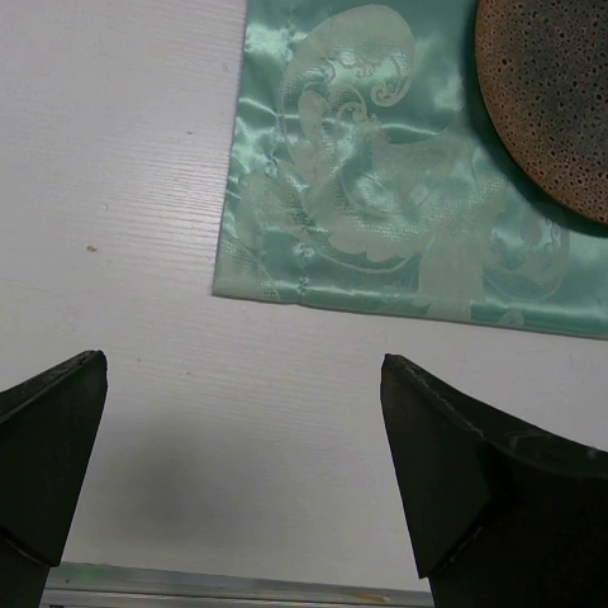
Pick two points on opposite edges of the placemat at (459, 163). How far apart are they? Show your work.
Real size ≈ 19.2 cm
Endpoints: (442, 320), (473, 48)
Size in the image = √((473 - 442)² + (320 - 48)²) = 274 px
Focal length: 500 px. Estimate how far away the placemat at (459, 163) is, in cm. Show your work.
Depth = focal length × real size / size in the image = 500 × 19.2 / 274 = 35.0 cm
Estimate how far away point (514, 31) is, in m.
0.345
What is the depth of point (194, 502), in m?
0.333
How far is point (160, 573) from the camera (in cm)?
33.0
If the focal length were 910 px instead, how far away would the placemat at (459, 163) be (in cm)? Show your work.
Depth = focal length × real size / size in the image = 910 × 19.2 / 274 = 63.8 cm
